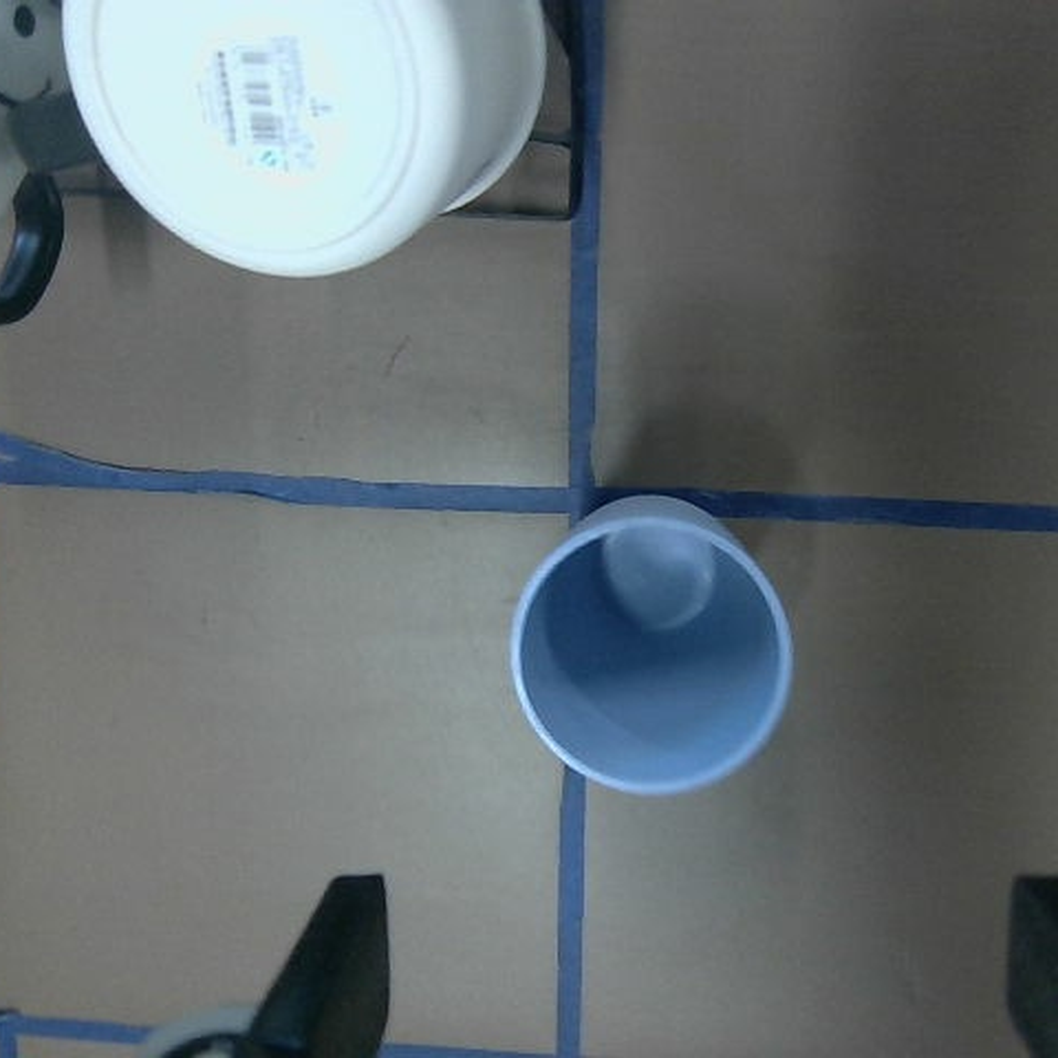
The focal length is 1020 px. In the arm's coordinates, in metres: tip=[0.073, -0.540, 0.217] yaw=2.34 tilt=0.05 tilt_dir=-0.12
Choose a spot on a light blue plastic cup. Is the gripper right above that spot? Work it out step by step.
Light blue plastic cup: pixel (651, 668)
Going straight down, the gripper lands at: (670, 598)
Offset right in the picture ≈ -0.008 m
Offset up in the picture ≈ -0.021 m
Picture right, in the arm's axes = (cos(yaw), sin(yaw)) = (cos(2.34), sin(2.34)) = (-0.696, 0.718)
Picture up, in the arm's axes = (-sin(yaw), cos(yaw)) = (-0.718, -0.696)
Move = offset right · picture right + offset up · picture up = -0.008 · (-0.696, 0.718) + (-0.021) · (-0.718, -0.696) = (0.021, 0.009) m
New position = tip + move = (0.073, -0.540) + (0.021, 0.009) = (0.094, -0.531) m
Length of the move = √(0.021² + 0.009²) = 0.023 m
Lined up (within 0.02 m)? 0.023 ≥ 0.02, so no
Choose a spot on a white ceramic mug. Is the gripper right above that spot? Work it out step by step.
White ceramic mug: pixel (300, 122)
Going straight down, the gripper lands at: (670, 598)
Offset right in the picture ≈ -0.077 m
Offset up in the picture ≈ 0.135 m
Picture right, in the arm's axes = (cos(yaw), sin(yaw)) = (cos(2.34), sin(2.34)) = (-0.696, 0.718)
Picture up, in the arm's axes = (-sin(yaw), cos(yaw)) = (-0.718, -0.696)
Move = offset right · picture right + offset up · picture up = -0.077 · (-0.696, 0.718) + 0.135 · (-0.718, -0.696) = (-0.043, -0.149) m
New position = tip + move = (0.073, -0.540) + (-0.043, -0.149) = (0.030, -0.689) m
Length of the move = √((-0.043)² + (-0.149)²) = 0.155 m
Lined up (within 0.02 m)? 0.155 ≥ 0.02, so no
